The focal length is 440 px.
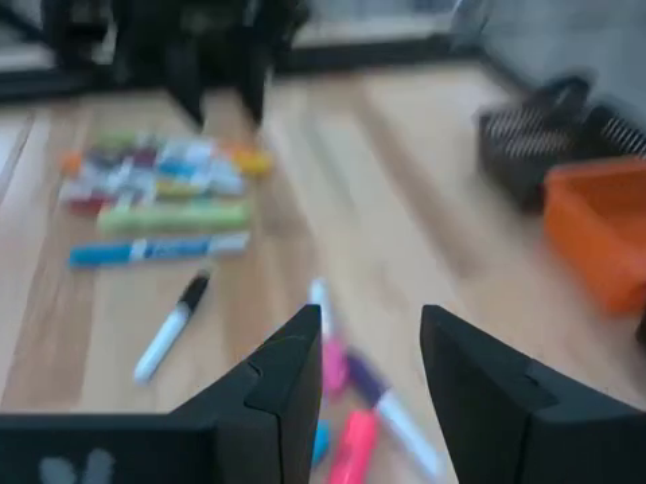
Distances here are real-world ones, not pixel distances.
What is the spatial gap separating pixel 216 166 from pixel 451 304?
0.257 m

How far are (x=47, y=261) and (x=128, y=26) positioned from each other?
19.2 centimetres

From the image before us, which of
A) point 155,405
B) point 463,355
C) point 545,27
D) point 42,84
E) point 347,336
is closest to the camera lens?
point 463,355

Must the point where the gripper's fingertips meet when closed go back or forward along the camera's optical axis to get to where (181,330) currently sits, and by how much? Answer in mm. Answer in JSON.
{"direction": "forward", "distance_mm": 186}

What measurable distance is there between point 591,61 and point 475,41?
279.5 cm

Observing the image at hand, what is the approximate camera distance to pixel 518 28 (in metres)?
3.171

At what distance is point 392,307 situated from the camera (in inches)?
12.51

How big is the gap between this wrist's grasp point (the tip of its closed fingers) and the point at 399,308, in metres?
0.215

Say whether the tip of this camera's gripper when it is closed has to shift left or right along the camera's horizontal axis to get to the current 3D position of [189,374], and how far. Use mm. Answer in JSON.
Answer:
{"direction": "left", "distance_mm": 97}

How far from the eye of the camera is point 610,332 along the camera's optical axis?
0.996ft

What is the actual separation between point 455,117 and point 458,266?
24.3 centimetres

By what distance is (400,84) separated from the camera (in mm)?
577

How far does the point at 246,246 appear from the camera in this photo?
357 millimetres

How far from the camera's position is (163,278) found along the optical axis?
0.333 metres

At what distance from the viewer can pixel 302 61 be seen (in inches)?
22.89

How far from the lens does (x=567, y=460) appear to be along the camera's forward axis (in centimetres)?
5.0

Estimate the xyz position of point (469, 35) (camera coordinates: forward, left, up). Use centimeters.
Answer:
(65.3, -22.1, 31.2)

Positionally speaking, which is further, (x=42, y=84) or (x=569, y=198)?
(x=42, y=84)

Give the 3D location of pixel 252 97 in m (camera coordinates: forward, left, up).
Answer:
(0.324, 0.052, 0.107)

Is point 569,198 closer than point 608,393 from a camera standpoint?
No

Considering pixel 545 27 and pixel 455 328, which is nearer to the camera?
pixel 455 328

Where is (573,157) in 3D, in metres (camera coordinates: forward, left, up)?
(0.457, -0.267, 0.089)

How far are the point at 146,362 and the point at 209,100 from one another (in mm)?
361

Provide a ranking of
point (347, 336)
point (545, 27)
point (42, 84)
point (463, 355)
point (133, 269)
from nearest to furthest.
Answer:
point (463, 355)
point (347, 336)
point (133, 269)
point (42, 84)
point (545, 27)

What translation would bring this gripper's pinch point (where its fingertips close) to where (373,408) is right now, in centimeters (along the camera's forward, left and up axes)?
(15.3, -1.8, -8.1)

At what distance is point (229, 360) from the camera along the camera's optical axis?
0.285 metres

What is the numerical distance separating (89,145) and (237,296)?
268mm
